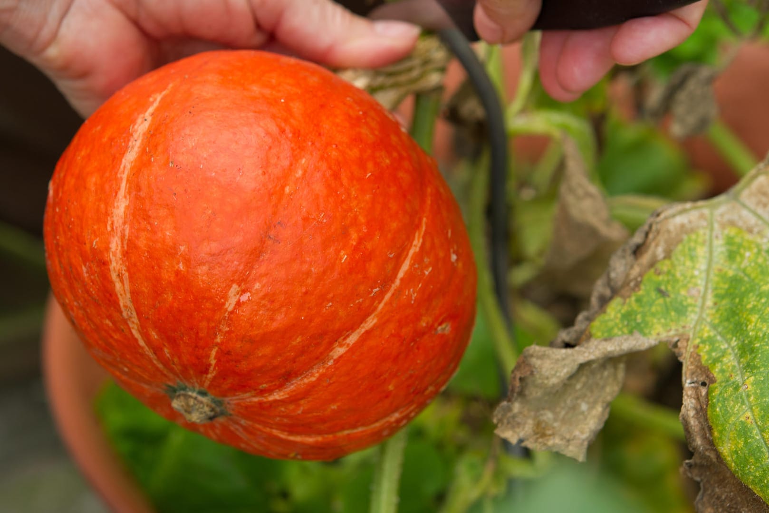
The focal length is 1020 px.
- Camera distance of the orange pumpkin?
- About 13.9 inches.
- Camera distance of pixel (x=375, y=311)?
- About 14.5 inches.
- Camera distance of pixel (x=626, y=24)?
- About 15.6 inches.
- Camera distance of pixel (x=694, y=50)?
- About 19.8 inches.
- Camera distance of pixel (x=129, y=8)?
- About 18.0 inches.
